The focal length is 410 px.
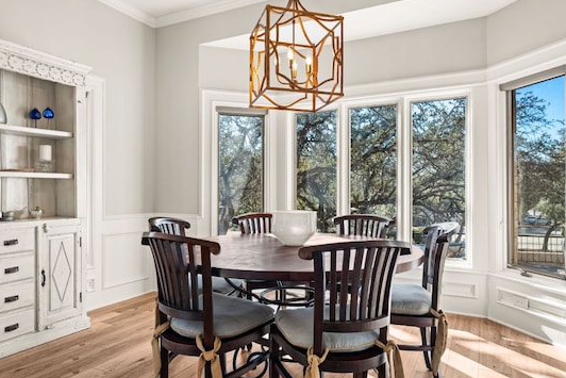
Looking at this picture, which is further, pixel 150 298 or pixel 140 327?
pixel 150 298

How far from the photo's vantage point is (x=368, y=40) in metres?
4.27

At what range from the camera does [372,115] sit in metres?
4.35

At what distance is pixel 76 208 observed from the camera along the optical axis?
3.48 meters

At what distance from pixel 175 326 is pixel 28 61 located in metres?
2.39

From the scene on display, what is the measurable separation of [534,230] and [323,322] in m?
2.61

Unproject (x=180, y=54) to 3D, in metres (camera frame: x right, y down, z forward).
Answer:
(-1.16, -1.51, 4.65)

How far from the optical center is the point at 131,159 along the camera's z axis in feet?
14.8

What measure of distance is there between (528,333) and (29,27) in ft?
16.1

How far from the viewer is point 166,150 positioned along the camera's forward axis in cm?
472

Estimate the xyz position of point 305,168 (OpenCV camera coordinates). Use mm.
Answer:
(265, -232, 4702)

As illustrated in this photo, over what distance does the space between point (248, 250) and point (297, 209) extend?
2.35 m

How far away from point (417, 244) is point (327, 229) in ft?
3.23

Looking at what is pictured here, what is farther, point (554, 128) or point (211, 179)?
point (211, 179)

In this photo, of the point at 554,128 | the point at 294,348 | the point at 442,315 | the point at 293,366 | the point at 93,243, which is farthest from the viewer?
the point at 93,243

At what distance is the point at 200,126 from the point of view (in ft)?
14.9

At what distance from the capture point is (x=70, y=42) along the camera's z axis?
12.7 feet

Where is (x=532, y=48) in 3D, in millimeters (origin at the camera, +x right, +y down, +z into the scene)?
(2049, -1152, 3323)

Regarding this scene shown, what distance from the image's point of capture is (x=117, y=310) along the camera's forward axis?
13.1 ft

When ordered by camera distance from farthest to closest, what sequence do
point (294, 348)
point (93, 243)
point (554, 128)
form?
point (93, 243) > point (554, 128) > point (294, 348)

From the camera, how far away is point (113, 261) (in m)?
4.29

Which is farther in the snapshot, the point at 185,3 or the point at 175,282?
the point at 185,3

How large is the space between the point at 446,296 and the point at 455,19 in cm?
264
